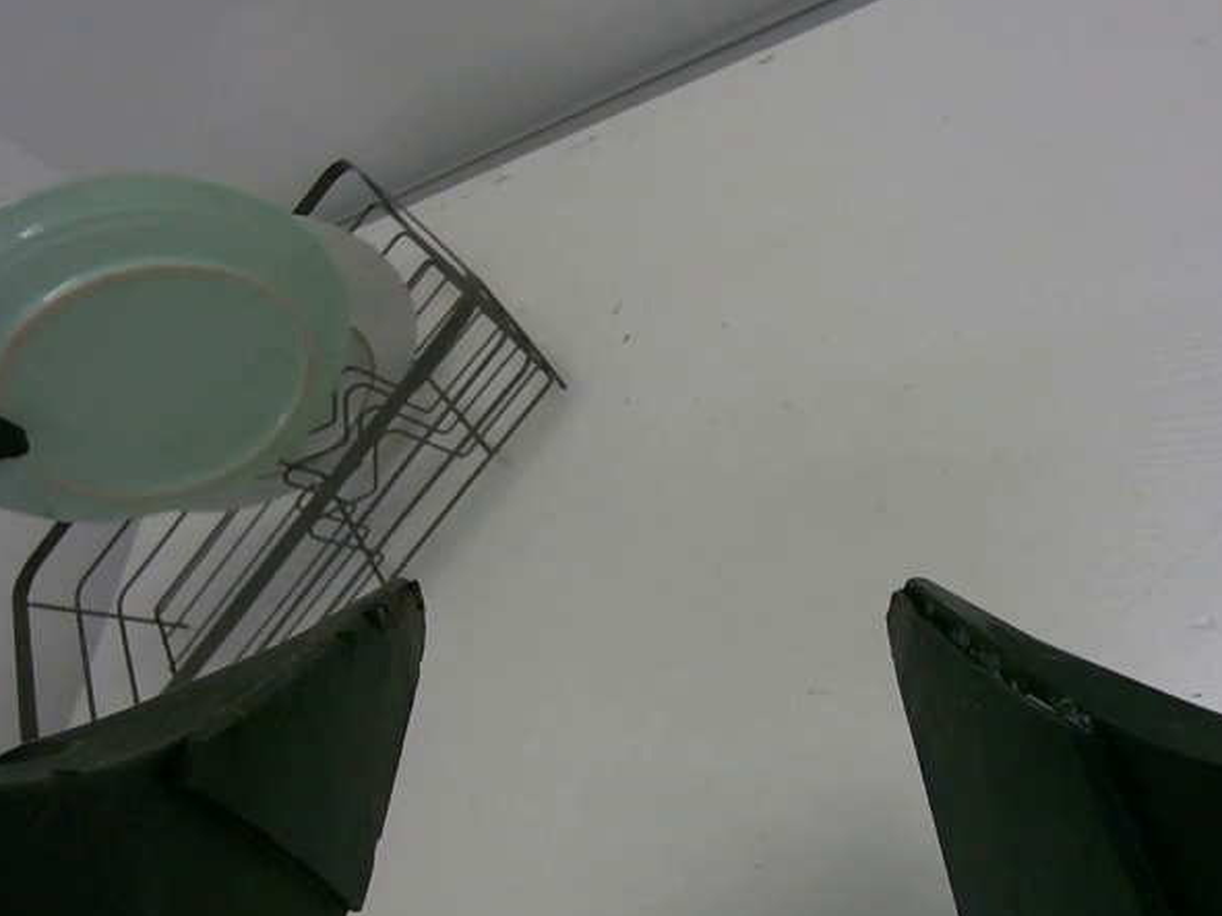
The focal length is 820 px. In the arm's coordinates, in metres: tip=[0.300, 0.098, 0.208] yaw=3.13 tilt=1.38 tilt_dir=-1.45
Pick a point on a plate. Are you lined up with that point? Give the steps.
Plate: at (170, 317)
Where the gripper would land, going straight down: (971, 755)
Offset right in the picture ≈ -0.271 m
Offset up in the picture ≈ 0.190 m
Picture right, in the arm's axes = (cos(yaw), sin(yaw)) = (cos(3.13), sin(3.13)) = (-1.000, 0.012)
Picture up, in the arm's axes = (-sin(yaw), cos(yaw)) = (-0.012, -1.000)
Move = offset right * picture right + offset up * picture up = -0.271 * (-1.000, 0.012) + 0.190 * (-0.012, -1.000) = (0.269, -0.193) m
Target = tip + move = (0.300, 0.098) + (0.269, -0.193) = (0.569, -0.095) m
Distance to move = sqrt(0.269^2 + (-0.193)^2) = 0.331 m
Lined up (within 0.02 m)? 0.331 >= 0.02, so no
